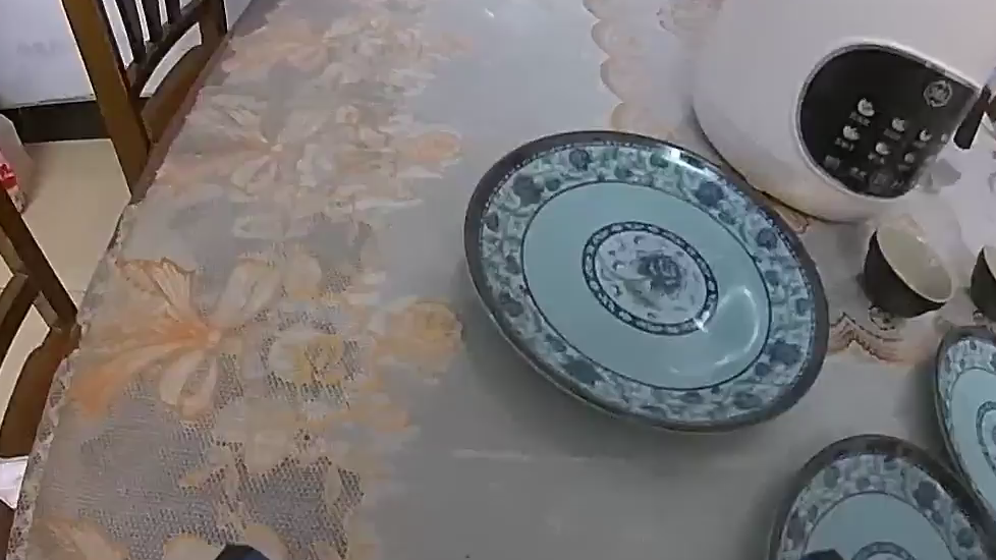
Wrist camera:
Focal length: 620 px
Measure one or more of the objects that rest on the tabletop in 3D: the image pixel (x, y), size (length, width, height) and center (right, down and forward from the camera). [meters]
blue floral plate: [639, 275]; [0.173, 0.162, 0.016]; [0.072, -0.007, 0.284] m

